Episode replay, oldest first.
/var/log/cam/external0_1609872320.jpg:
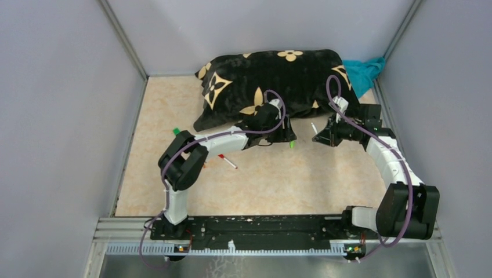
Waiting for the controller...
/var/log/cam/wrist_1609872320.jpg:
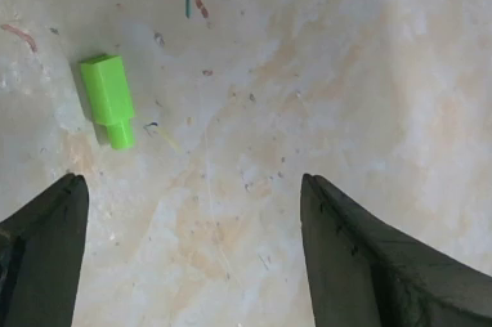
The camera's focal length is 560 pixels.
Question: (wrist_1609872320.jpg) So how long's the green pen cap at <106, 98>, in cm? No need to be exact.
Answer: 4 cm.

